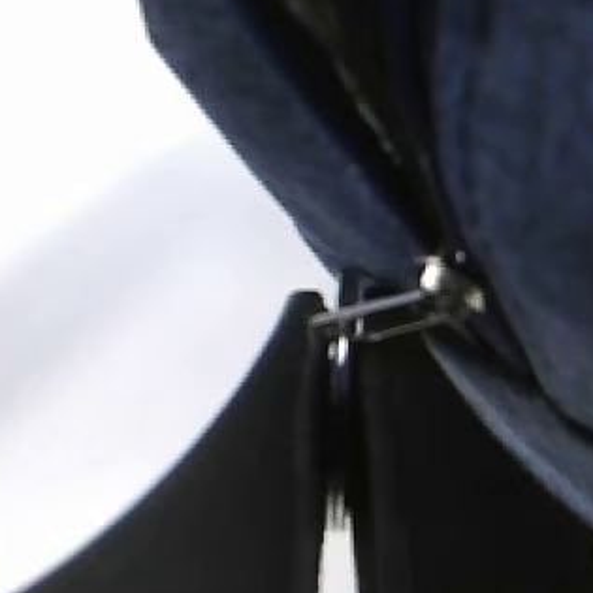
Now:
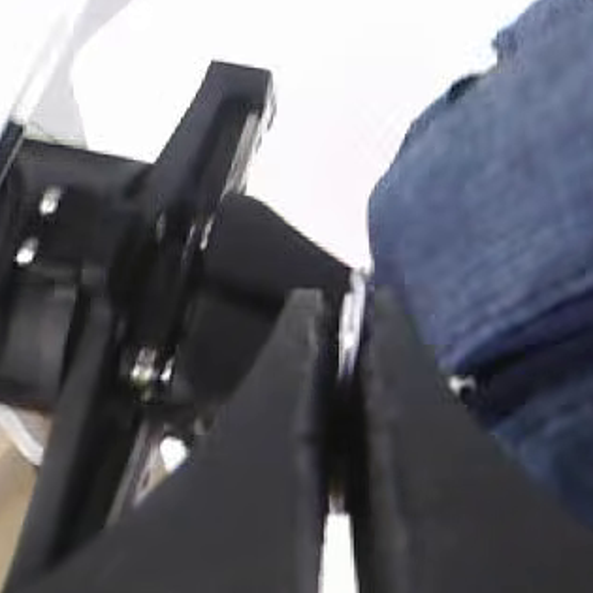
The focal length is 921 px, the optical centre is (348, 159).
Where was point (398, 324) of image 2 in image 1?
on the gripper
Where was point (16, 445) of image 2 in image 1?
out of view
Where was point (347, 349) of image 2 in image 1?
moved
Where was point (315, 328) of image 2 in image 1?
on the gripper
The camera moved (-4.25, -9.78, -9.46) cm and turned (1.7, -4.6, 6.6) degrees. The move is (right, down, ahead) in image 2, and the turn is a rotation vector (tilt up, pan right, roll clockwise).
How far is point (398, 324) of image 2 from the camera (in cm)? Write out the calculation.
Same point in image 1: it moves with the camera, so can't triangulate
Depth by eye: about 10.5 cm
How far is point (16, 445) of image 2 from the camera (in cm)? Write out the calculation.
Same point in image 1: out of view, so can't triangulate
Depth by eye: about 163.9 cm
